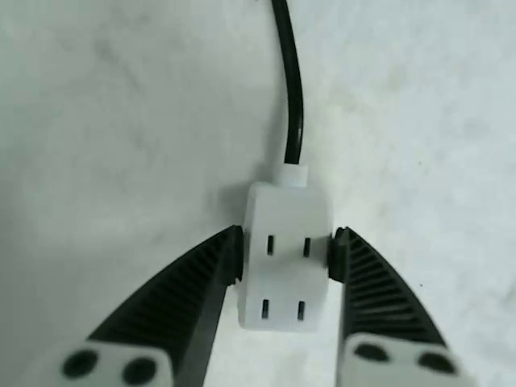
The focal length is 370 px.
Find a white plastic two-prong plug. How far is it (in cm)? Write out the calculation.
Position in the image: (287, 225)
Opposite edges: (280, 330), (291, 164)
Size in pixels = sqrt((291 - 280)^2 + (330 - 164)^2) = 166 px
Physical size: about 5.8 cm
Distance = focal length * physical size / size in pixels = 370 * 5.8 / 166 = 12.9 cm
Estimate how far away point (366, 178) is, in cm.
13.9
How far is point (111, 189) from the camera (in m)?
0.14
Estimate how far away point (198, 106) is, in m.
0.14
